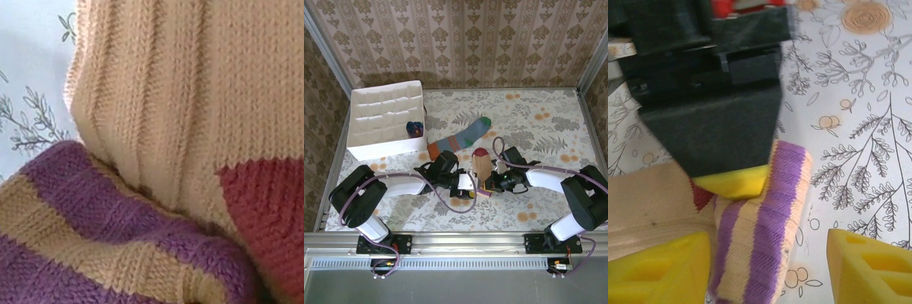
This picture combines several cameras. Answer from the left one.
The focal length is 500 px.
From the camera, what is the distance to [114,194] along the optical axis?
10.7cm

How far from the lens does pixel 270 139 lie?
81 millimetres

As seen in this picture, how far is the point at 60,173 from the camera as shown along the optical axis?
0.111 meters

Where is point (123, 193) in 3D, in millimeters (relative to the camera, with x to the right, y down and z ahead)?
(-6, 9, 107)

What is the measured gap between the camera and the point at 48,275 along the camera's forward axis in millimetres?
96

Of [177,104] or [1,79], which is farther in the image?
[1,79]

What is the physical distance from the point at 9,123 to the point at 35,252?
0.072 meters

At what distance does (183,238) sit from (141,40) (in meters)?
0.038

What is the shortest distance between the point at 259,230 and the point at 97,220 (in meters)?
0.036

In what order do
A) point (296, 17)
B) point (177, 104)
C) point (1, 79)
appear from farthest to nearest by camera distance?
point (1, 79), point (177, 104), point (296, 17)

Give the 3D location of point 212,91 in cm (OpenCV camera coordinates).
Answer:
(1.1, -1.1, 8.6)

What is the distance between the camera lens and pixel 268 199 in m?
0.080

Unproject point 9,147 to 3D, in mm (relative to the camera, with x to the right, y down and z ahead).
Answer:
(-45, -2, 169)

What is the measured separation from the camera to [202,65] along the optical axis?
0.283 ft

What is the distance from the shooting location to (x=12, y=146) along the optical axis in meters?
0.167

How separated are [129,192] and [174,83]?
0.028 meters

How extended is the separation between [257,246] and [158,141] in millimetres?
28

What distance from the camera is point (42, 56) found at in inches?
5.40

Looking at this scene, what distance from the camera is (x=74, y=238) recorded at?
0.102 m

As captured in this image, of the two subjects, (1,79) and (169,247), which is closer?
(169,247)

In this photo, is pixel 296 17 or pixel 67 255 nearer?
pixel 296 17

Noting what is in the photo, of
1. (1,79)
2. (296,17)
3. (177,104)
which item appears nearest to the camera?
(296,17)
